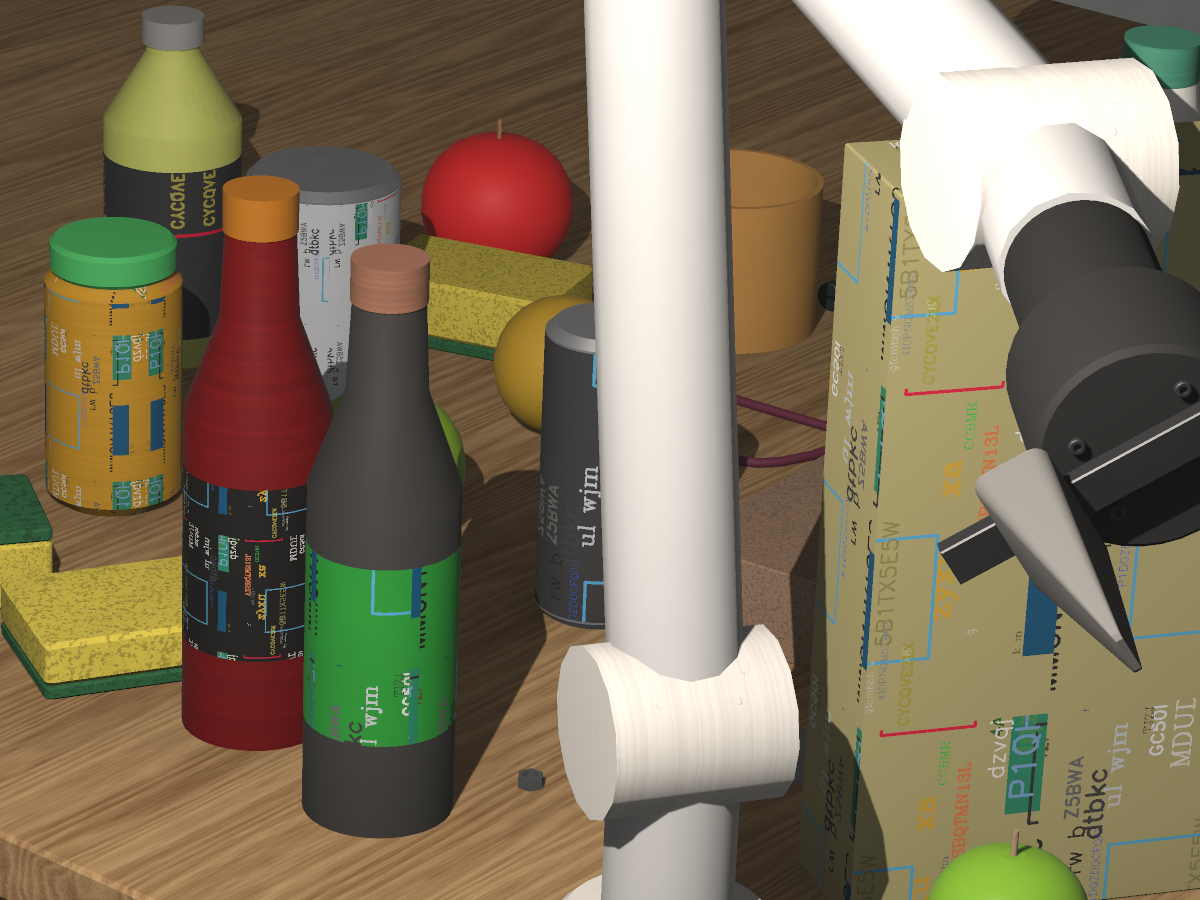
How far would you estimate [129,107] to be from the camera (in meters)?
2.160

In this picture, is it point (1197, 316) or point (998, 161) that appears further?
point (998, 161)

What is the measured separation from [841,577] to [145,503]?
17.94 inches

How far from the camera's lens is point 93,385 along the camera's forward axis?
2.001 m

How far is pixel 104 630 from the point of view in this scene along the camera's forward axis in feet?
6.111

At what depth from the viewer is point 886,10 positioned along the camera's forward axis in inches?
56.99

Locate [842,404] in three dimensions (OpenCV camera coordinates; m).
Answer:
(0.090, -0.017, 1.665)

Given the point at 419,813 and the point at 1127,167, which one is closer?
the point at 1127,167

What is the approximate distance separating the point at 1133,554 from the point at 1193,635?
0.046 meters

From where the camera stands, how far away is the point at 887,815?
169.0cm

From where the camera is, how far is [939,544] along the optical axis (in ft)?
4.213

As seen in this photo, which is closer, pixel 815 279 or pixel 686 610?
pixel 686 610

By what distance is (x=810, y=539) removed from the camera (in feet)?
6.361

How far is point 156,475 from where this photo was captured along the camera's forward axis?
202.7 cm

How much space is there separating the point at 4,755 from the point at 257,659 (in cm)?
10.9

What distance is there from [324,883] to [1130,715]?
31.4cm

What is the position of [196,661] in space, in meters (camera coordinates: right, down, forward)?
(-0.163, 0.085, 1.818)

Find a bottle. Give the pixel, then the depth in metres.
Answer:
(176, 158), 2.155 metres
